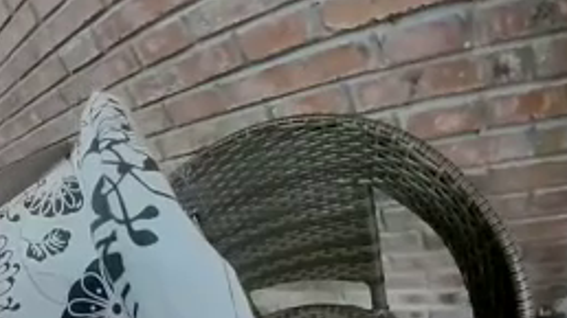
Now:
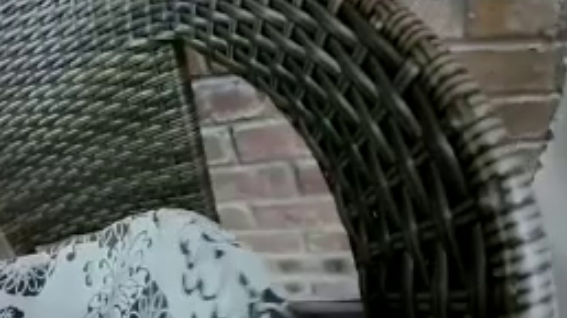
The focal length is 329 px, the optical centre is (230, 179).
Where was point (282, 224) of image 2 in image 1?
[410, 270]
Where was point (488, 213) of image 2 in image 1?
[514, 291]
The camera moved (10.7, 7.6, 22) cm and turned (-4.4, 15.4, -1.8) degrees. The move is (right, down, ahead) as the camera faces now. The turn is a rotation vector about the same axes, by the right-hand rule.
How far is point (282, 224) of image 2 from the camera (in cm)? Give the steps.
Same point in image 1: (410, 270)
Lens distortion: too large to triangulate
Depth by eye ~ 45.9 cm
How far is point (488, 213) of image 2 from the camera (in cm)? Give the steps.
Same point in image 1: (514, 291)
Lens distortion: too large to triangulate
Depth by eye ~ 7.3 cm
